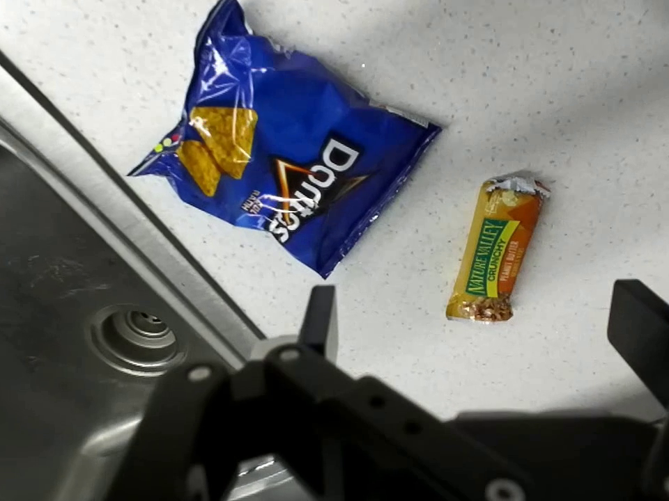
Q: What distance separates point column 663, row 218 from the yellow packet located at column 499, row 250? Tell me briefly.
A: Estimated: 130 mm.
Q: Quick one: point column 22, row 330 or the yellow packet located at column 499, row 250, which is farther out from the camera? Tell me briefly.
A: point column 22, row 330
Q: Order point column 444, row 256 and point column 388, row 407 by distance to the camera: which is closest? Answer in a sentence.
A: I'd say point column 388, row 407.
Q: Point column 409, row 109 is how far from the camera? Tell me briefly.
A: 323 mm from the camera.
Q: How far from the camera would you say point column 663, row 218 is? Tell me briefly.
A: 358 mm.
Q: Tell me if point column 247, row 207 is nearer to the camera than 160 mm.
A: no
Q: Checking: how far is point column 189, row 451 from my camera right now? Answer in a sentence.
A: Point column 189, row 451 sits about 87 mm away.
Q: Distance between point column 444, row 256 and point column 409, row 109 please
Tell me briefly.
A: Just about 120 mm.
